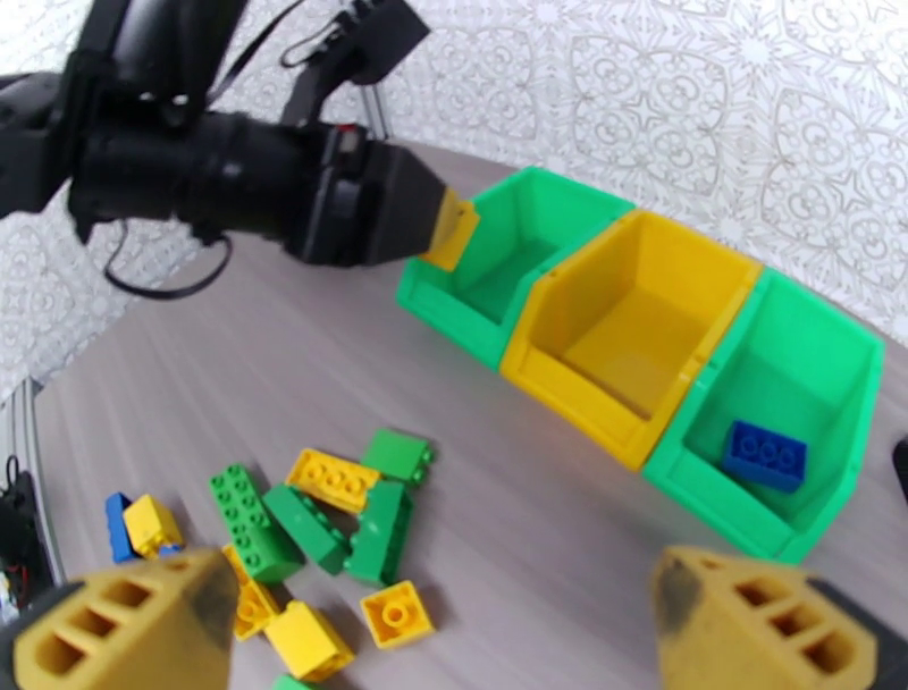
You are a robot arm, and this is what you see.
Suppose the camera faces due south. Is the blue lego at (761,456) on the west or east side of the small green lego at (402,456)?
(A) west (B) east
A
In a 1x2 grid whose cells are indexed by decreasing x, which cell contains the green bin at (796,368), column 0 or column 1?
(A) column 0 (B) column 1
A
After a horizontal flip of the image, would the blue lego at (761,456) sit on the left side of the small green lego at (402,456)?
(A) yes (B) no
A
